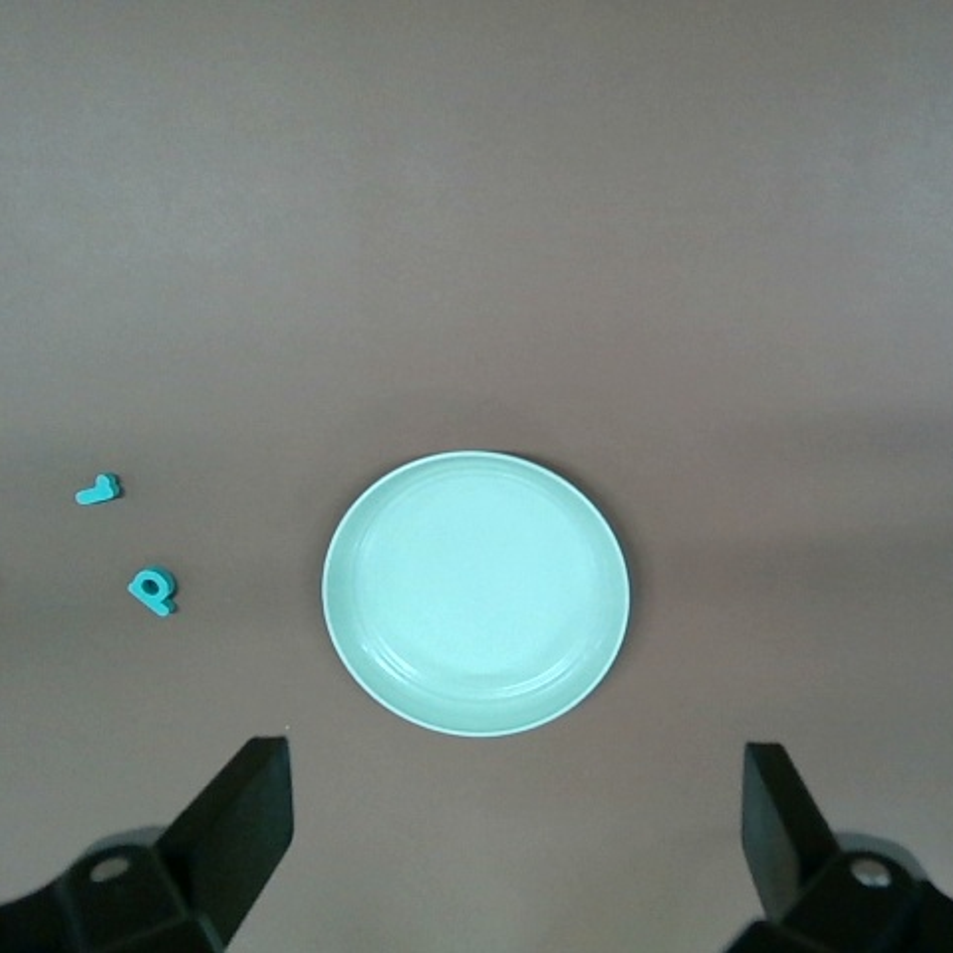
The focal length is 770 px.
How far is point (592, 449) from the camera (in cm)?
49.9
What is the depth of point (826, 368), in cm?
48.6
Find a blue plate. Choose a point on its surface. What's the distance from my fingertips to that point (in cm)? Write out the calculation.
Where the fingertips would meet: pixel (524, 759), depth ≈ 16.4 cm
Blue plate: pixel (475, 574), depth ≈ 51.5 cm
Forward = object depth − fingertip depth = 51.5 − 16.4 = 35.1 cm
Right of the fingertips ≈ -5.5 cm
Down from the fingertips ≈ 0.4 cm
Distance = √(forward² + right² + down²) = √(35.1² + (-5.5)² + 0.4²) = 35.5 cm
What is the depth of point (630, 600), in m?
0.523
